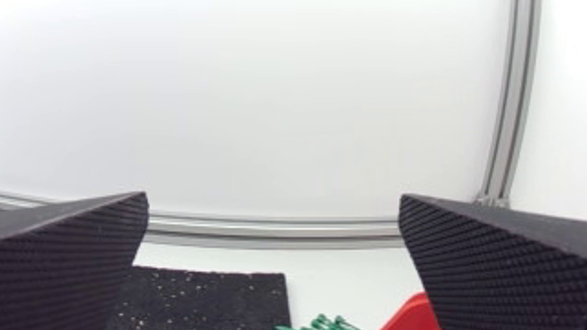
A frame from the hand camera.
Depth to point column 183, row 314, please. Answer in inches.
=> 18.1 in
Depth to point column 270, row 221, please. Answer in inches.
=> 25.4 in
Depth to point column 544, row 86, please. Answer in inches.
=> 21.9 in
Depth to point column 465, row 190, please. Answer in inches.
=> 27.2 in
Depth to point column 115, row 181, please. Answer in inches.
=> 24.5 in
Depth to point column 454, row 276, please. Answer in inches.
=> 3.2 in
